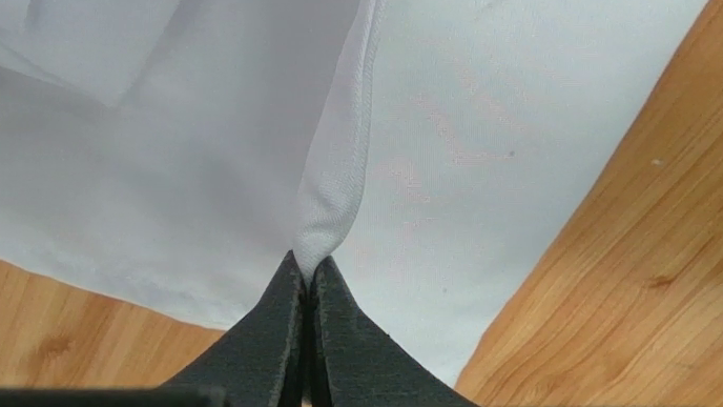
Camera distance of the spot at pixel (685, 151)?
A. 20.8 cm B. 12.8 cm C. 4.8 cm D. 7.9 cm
A
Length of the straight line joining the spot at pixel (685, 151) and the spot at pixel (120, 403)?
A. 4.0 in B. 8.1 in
B
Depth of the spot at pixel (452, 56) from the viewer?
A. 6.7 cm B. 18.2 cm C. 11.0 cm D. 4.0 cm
B
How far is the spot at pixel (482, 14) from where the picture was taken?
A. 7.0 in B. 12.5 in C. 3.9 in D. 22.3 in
A
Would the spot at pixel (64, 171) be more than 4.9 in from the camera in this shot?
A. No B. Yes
B
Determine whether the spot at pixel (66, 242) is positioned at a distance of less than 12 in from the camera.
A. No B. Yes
B
